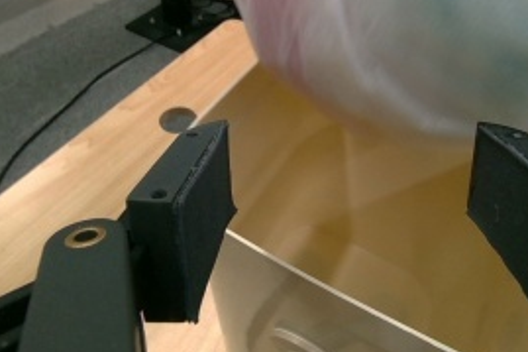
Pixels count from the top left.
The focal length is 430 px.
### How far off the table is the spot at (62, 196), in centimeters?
0.0 cm.

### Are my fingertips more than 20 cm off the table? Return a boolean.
True.

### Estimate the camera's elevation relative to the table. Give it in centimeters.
42.2 cm.

